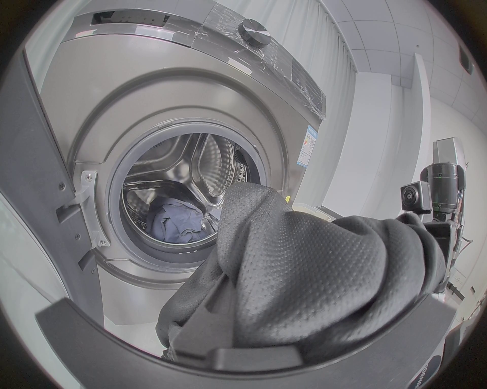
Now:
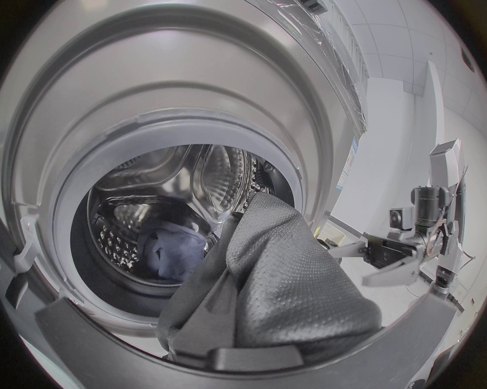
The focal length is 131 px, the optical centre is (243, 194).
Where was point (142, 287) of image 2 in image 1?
[153, 243]
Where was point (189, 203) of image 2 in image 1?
[188, 186]
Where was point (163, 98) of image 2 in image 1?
[182, 113]
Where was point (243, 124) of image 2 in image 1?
[218, 123]
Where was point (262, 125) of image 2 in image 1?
[229, 123]
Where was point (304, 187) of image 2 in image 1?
[264, 160]
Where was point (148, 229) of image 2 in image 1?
[156, 206]
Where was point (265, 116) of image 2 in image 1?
[231, 118]
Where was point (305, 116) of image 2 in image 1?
[256, 115]
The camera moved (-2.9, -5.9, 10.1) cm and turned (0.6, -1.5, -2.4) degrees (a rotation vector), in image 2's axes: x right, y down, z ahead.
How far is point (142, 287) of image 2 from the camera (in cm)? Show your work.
Same point in image 1: (153, 243)
Lens distortion: too large to triangulate
Depth by eye ~ 16.9 cm
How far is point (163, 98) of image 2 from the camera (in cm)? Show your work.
Same point in image 1: (182, 113)
Lens distortion: too large to triangulate
Depth by eye ~ 6.0 cm
